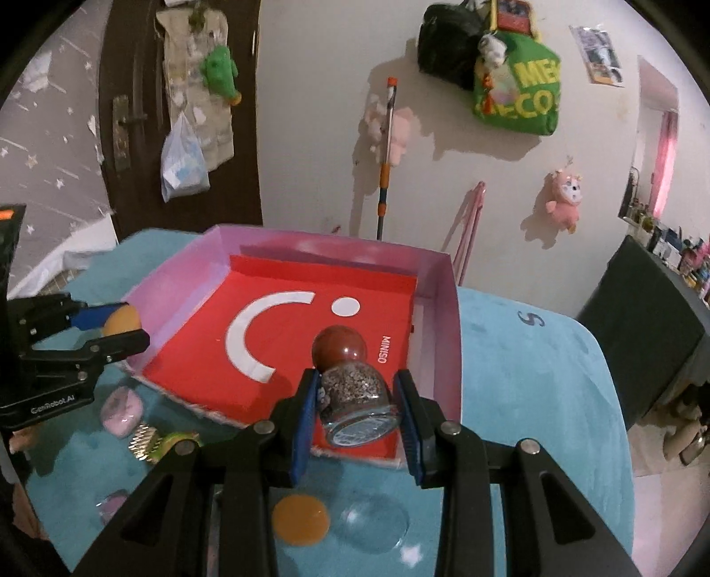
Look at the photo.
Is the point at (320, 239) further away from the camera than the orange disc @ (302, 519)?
Yes.
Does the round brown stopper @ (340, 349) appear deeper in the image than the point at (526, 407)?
No.
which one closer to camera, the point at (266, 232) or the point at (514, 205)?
The point at (266, 232).
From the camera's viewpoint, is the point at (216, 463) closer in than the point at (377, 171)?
Yes.
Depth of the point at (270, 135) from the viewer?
About 107.5 cm.
